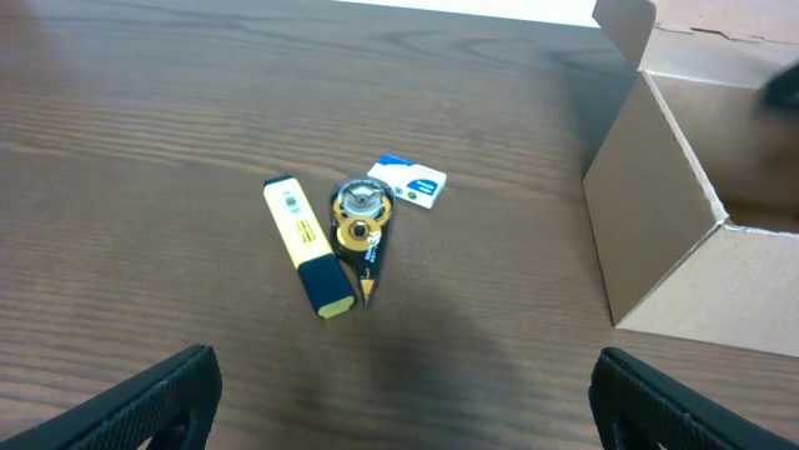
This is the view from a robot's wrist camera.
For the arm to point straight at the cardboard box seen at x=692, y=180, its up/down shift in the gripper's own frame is 0.6 centimeters up.
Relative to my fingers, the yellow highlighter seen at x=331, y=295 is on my left.
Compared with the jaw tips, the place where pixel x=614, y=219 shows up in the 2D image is higher.
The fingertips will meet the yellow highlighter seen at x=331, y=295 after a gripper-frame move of 4.0 centimeters to the left, 6.6 centimeters down and 12.1 centimeters forward.
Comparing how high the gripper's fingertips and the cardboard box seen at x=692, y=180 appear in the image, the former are lower.
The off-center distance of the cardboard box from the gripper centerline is 14.1 centimeters to the right.
